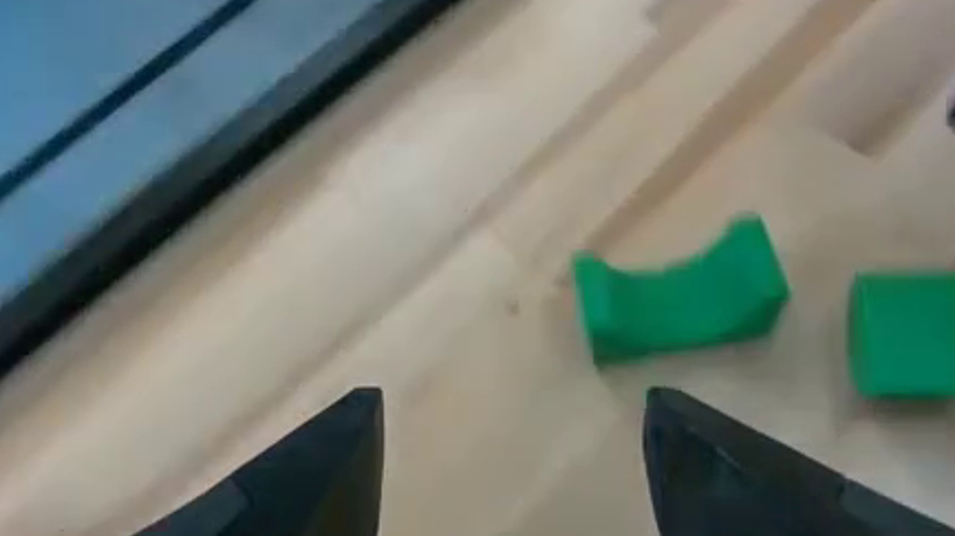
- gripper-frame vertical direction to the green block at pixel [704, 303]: Down
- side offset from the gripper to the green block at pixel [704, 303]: Right 6.9 cm
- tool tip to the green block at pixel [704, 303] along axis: 12.0 cm
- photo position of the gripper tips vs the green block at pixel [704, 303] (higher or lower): Lower
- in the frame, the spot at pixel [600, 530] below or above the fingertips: Below
